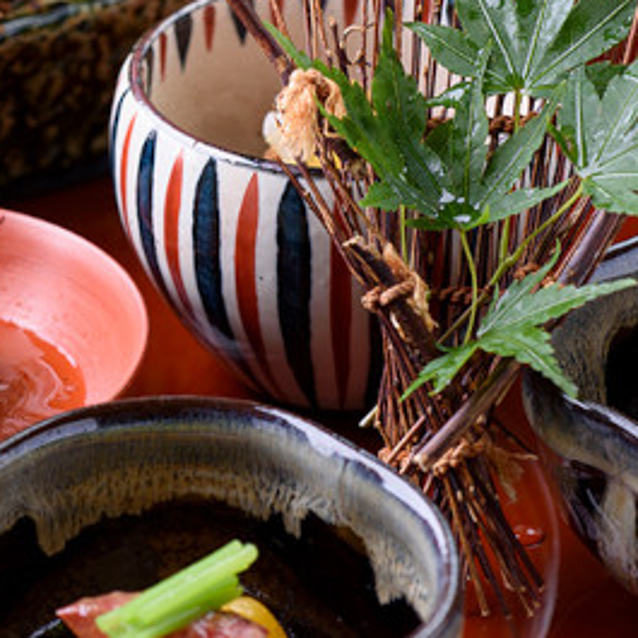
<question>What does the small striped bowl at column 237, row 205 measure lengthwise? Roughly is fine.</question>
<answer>Judging from the image, the small striped bowl at column 237, row 205 is about 7 centimetres long.</answer>
